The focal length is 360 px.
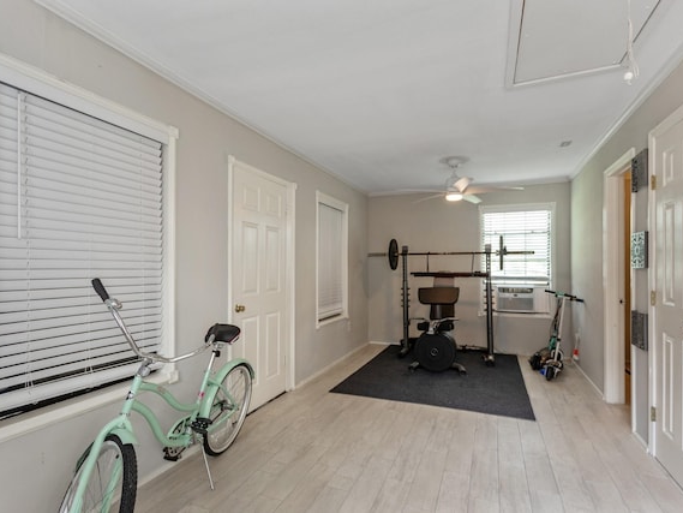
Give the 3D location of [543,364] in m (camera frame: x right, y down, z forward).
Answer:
(2.47, 1.32, 4.31)

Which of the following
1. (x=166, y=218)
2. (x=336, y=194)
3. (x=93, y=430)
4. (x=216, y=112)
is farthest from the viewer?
(x=336, y=194)

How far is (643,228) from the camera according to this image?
255 centimetres

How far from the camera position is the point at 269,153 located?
11.5ft

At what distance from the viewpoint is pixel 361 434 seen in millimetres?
2838

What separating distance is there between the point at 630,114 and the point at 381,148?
6.97 ft

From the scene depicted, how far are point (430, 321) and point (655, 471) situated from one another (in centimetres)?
272

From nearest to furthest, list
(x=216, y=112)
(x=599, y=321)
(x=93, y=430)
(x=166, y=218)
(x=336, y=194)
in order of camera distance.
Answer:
(x=93, y=430) → (x=166, y=218) → (x=216, y=112) → (x=599, y=321) → (x=336, y=194)

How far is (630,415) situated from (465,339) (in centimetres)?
261

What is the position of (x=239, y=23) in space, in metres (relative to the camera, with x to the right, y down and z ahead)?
(-0.52, -1.19, 1.86)

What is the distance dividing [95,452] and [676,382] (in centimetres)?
310

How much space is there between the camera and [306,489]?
2146mm

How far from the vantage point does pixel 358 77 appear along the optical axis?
237cm

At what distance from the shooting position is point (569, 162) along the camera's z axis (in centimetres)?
421

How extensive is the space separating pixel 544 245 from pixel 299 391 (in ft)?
13.2

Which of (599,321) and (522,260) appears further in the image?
(522,260)

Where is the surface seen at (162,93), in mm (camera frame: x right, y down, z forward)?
(-1151, -1054, 2364)

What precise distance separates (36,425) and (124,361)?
1.65 ft

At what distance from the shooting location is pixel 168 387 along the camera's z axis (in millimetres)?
2398

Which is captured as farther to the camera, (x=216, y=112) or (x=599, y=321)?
(x=599, y=321)

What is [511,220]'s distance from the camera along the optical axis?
5381mm

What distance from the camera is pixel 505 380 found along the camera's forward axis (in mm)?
4091

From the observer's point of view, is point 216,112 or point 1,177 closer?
point 1,177
